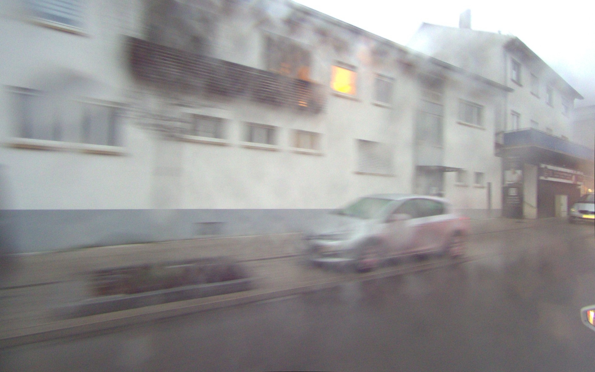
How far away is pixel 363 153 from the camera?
12.4 metres

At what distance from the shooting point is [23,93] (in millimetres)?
7019

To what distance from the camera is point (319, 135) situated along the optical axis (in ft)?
36.7

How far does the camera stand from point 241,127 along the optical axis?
9.60 metres

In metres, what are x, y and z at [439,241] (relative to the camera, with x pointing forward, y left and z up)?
(7.00, -3.22, -1.16)

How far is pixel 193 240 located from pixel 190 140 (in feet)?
9.04

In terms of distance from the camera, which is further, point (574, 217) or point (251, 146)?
point (574, 217)

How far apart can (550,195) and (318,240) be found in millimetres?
20703

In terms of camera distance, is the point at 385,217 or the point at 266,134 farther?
the point at 266,134

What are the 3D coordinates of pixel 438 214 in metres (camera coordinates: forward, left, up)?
(7.08, -3.22, -0.58)

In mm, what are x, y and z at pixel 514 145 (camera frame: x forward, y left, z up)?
(17177, -12109, 2307)

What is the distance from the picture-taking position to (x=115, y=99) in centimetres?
785

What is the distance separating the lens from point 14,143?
22.7 feet

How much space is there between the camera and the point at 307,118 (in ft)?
35.7

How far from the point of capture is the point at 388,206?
6420 mm

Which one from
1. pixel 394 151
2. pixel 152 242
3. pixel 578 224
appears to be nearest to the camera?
pixel 152 242

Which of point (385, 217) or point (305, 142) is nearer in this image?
point (385, 217)

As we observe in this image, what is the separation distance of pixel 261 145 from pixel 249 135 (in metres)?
2.18

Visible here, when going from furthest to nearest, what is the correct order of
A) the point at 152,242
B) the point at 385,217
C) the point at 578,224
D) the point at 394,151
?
the point at 578,224, the point at 394,151, the point at 152,242, the point at 385,217

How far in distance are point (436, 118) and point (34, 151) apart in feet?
50.9

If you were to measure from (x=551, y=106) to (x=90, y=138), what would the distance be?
30.9 metres

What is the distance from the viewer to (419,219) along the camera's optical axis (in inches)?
264

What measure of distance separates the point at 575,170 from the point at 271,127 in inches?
939
